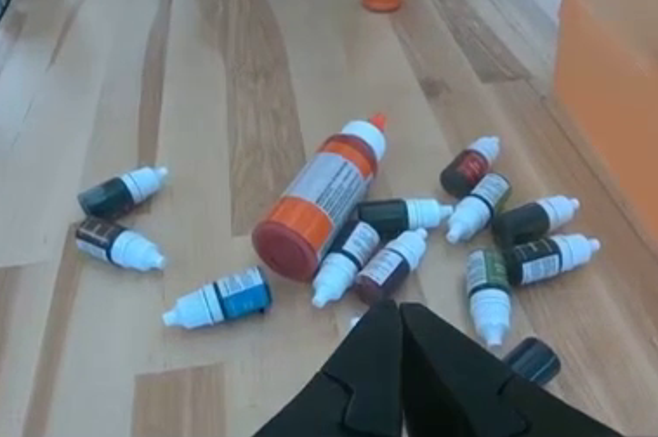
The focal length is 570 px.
Check this for me: is the orange-tipped bottle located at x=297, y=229 narrower than 5 centimeters? Return JSON. -> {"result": true}
Up or down in the image: which way must the white cap located at x=490, y=302 move to reach the orange-tipped bottle? Return JSON. -> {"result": "up"}
The white cap located at x=490, y=302 is fixed in place; which horizontal direction should the orange-tipped bottle be shifted to reach it? Return JSON. -> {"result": "right"}
